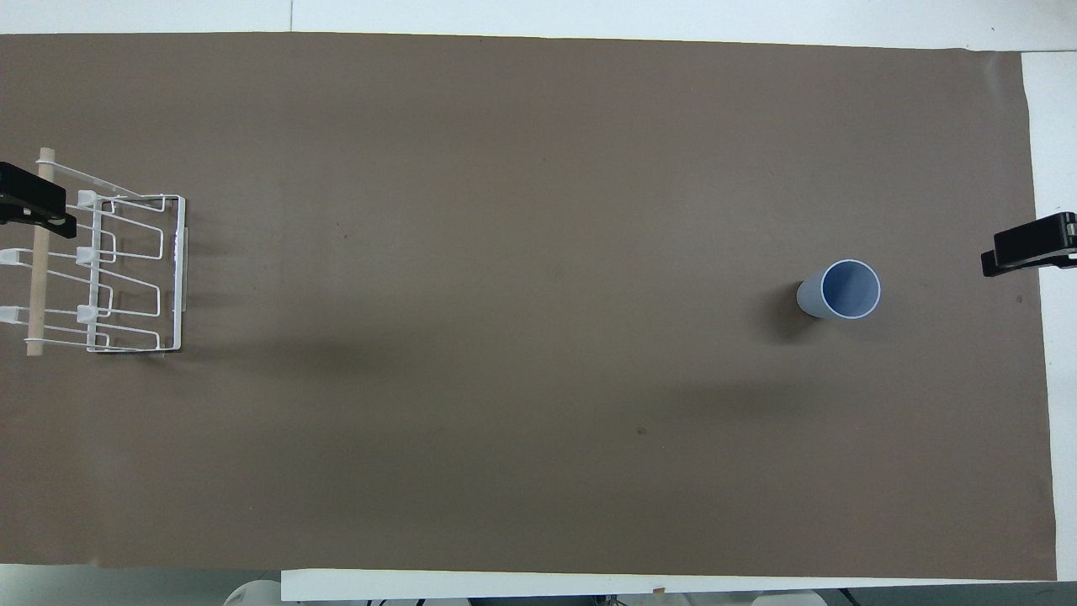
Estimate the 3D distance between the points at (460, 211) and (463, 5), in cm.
32.5
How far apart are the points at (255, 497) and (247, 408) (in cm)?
12.5
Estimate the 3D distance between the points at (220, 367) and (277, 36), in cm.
51.0
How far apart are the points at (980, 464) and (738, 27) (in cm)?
74.6
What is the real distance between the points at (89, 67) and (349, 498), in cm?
77.3
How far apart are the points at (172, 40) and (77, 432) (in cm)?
60.0
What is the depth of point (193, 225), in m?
0.854
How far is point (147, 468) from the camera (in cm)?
82.2
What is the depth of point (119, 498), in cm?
81.3
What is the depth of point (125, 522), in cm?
80.9
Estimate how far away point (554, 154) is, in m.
0.876
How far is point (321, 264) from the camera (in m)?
0.850
